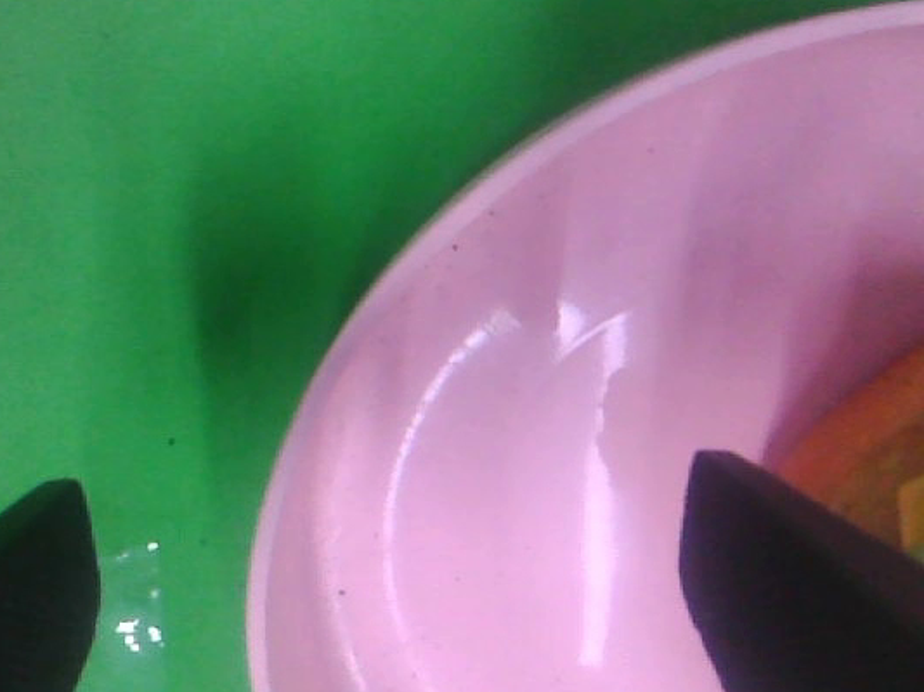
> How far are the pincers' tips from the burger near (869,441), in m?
0.088 meters
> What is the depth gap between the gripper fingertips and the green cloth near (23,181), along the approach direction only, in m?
0.031 meters
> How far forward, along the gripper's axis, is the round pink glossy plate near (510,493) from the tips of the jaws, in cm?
2.9 centimeters
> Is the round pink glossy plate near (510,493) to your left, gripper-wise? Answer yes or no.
no
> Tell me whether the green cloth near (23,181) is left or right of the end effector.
left
